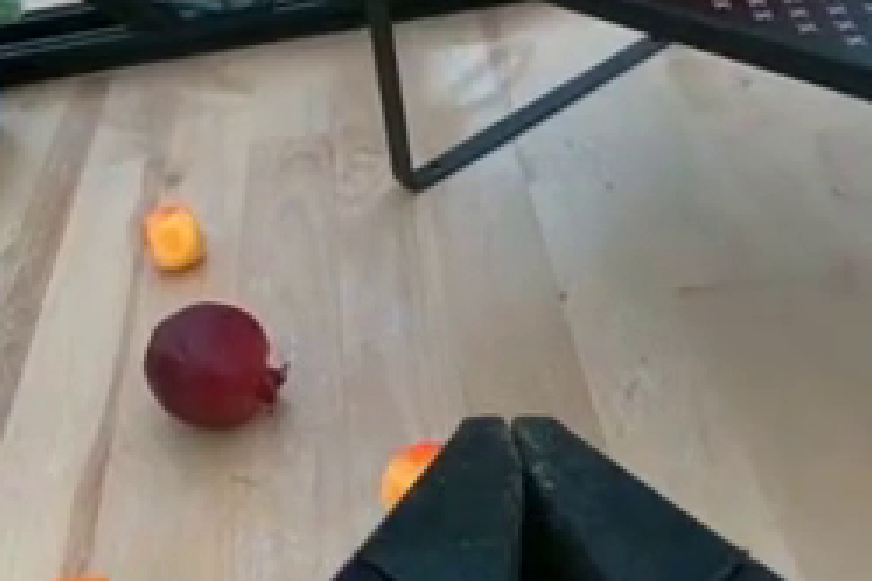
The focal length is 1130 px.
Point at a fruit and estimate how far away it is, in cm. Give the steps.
Pixel: (215, 379)
Edges: (154, 395), (267, 338)
Span in the image = √((267 - 154)² + (395 - 338)²) = 127 px
Real span ≈ 4.8 cm
Depth = focal length · real span / span in the image = 1130 · 4.8 / 127 = 42.7 cm
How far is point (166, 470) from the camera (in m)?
0.43
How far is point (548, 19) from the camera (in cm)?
70.1
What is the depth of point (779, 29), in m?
0.35
